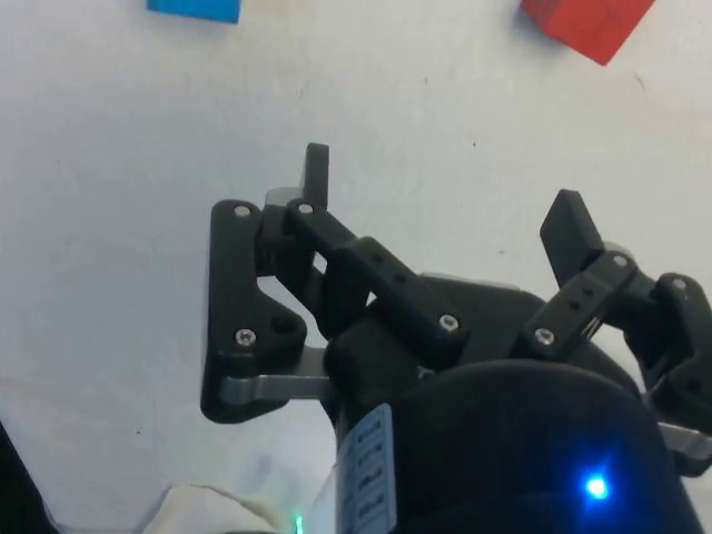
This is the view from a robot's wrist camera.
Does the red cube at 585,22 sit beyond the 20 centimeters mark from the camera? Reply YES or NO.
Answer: YES
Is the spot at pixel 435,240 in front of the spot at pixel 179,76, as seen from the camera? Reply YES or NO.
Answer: NO
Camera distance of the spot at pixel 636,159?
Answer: The estimated depth of the spot at pixel 636,159 from the camera is 51 centimeters.
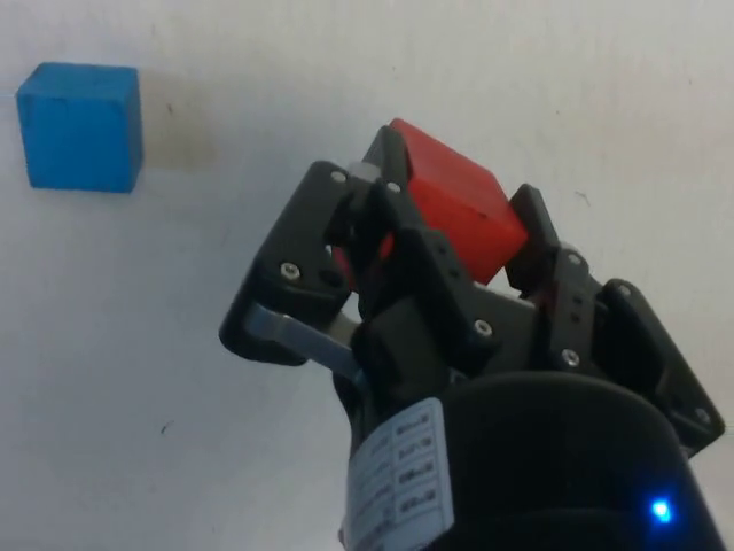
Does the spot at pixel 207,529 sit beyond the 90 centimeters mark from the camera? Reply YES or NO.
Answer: NO
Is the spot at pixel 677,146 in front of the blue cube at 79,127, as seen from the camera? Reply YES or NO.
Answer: NO
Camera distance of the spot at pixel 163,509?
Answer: The estimated depth of the spot at pixel 163,509 from the camera is 57 centimeters.
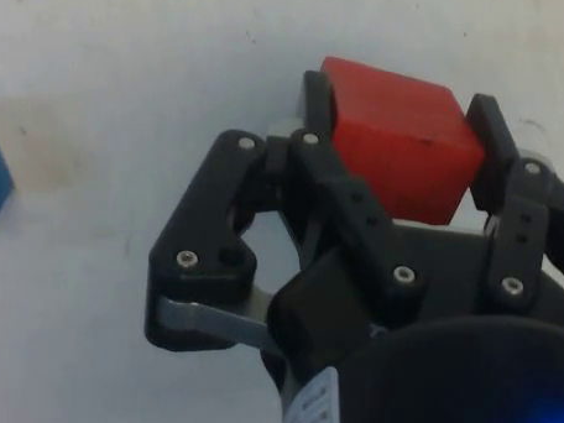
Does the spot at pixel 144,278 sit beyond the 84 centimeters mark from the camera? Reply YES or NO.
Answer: NO
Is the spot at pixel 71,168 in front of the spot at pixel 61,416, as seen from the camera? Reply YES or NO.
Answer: YES
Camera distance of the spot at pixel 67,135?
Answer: The estimated depth of the spot at pixel 67,135 from the camera is 39 centimeters.
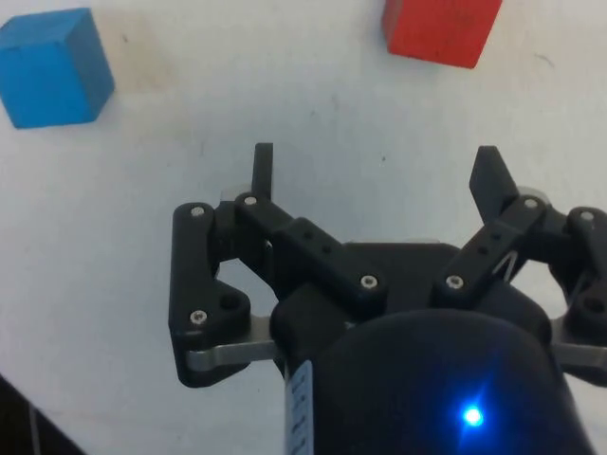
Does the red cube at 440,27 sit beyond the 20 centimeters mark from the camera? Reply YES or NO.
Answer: YES
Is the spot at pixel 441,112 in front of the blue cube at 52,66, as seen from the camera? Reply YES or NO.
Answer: NO
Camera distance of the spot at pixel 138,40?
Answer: The estimated depth of the spot at pixel 138,40 from the camera is 36 centimeters.
